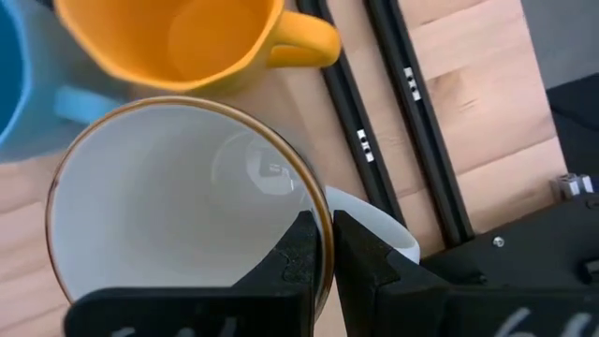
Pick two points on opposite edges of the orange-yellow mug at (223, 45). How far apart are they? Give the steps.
True span ≈ 10.8 cm
Edge pixels: (80, 45), (340, 45)
Span in the image = 340 − 80 = 260 px
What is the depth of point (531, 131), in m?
0.28
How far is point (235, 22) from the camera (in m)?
0.20
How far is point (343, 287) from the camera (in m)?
0.09
